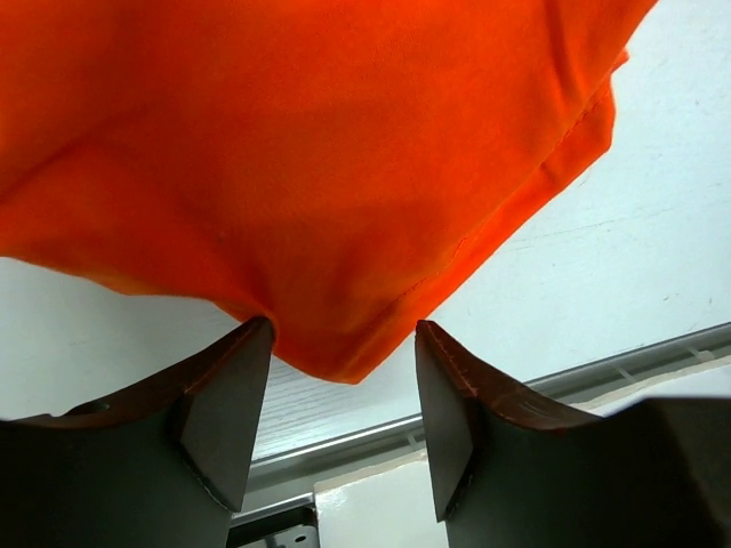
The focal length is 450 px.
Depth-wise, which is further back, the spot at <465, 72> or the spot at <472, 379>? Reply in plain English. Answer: The spot at <465, 72> is deeper.
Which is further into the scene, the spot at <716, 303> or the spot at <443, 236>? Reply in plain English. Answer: The more distant is the spot at <716, 303>.
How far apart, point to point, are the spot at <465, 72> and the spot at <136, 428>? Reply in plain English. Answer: Looks like 117 mm.
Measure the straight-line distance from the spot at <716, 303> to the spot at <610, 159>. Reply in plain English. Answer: It comes to 153 mm.
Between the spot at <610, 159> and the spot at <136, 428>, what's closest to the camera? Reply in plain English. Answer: The spot at <136, 428> is closest.
